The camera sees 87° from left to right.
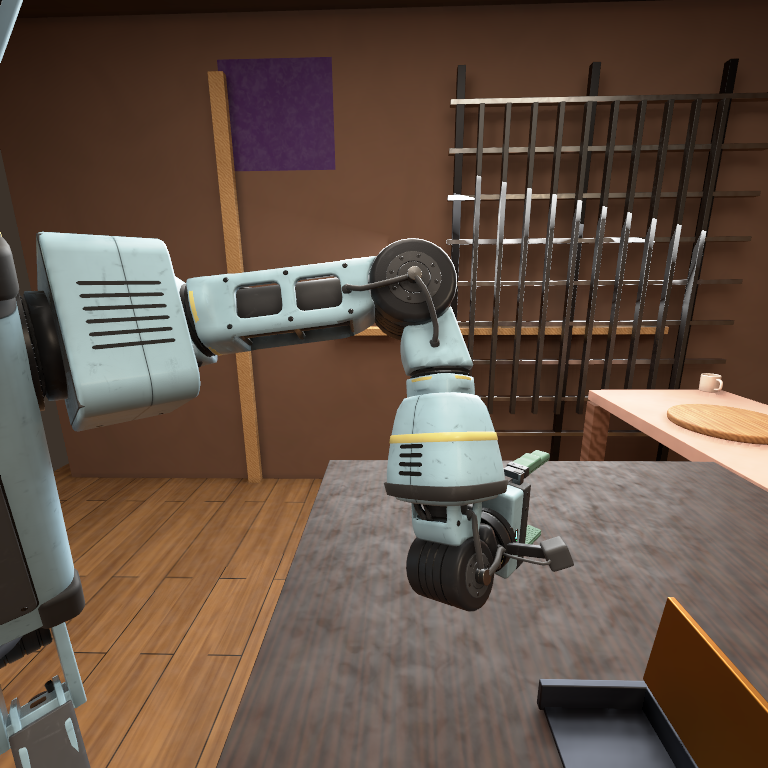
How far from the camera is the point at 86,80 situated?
6.904 ft

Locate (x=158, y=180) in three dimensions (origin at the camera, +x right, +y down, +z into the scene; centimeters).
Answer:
(-125.1, -112.9, 221.5)

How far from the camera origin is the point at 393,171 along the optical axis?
7.124 feet

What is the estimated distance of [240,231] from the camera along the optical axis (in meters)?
2.269

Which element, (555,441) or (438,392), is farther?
(555,441)

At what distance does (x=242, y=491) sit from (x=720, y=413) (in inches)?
95.77

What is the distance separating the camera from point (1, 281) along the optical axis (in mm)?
290

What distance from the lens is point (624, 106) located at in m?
2.067

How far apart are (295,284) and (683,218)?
102.19 inches

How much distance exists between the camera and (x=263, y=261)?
2306mm

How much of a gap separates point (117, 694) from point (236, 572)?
0.574 m

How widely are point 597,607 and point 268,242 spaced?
2.249m

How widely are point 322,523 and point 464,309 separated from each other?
1763 mm

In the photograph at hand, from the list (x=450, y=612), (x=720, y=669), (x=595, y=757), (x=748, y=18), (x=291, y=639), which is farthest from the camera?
(x=748, y=18)

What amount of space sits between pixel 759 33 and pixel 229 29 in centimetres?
264.5

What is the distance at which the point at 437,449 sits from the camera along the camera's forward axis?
388 mm

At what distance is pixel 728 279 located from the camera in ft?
7.078

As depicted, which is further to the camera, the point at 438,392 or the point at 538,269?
the point at 538,269

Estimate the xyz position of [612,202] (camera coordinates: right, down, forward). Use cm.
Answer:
(124.8, -99.1, 218.0)

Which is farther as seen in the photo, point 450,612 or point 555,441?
point 555,441

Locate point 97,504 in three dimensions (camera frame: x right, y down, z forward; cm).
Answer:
(-168.7, 71.0, 235.1)

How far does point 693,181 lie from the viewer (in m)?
2.144

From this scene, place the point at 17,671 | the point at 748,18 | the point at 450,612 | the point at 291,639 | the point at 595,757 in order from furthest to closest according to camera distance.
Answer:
the point at 748,18
the point at 17,671
the point at 450,612
the point at 291,639
the point at 595,757
